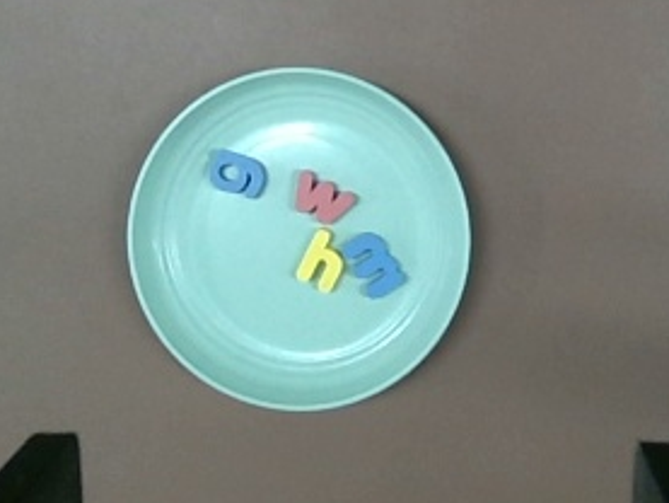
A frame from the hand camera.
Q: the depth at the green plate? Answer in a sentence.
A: It's roughly 56.5 centimetres from the lens.
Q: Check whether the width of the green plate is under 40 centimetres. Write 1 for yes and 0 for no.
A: 1
